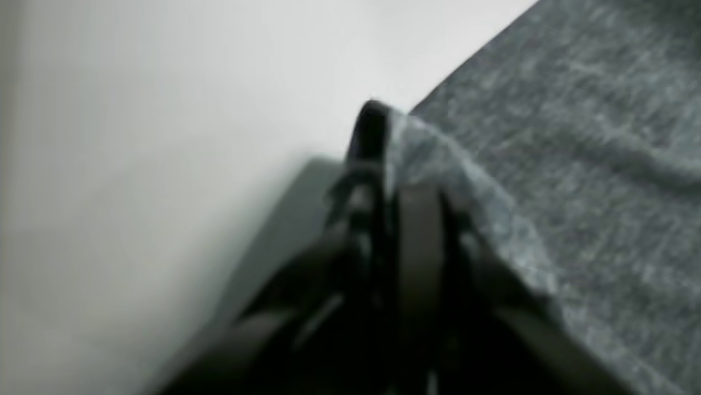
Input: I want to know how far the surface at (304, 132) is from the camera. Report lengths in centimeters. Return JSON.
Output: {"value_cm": 17.2}
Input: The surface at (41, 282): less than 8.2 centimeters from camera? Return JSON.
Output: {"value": false}
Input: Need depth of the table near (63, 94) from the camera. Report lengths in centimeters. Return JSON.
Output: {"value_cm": 16.6}
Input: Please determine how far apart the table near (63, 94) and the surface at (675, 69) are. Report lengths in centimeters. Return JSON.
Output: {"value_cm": 21.4}
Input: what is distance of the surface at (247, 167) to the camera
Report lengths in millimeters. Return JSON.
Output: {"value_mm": 168}
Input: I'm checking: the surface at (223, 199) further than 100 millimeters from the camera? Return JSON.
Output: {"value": true}
